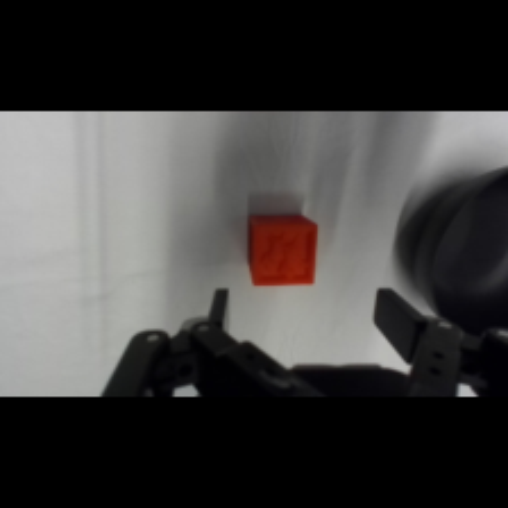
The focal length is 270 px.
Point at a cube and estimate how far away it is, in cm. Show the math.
Location: (282, 250)
Opposite edges: (250, 250), (316, 250)
Span in pixels = 316 − 250 = 66 px
Physical span ≈ 5.6 cm
Distance from the camera = focal length × physical span ÷ span in pixels = 270 × 5.6 ÷ 66 = 22.9 cm
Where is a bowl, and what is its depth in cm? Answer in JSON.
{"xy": [459, 243], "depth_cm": 29.1}
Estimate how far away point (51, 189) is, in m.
0.251
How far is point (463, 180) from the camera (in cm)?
27.9
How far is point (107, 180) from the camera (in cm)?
25.2
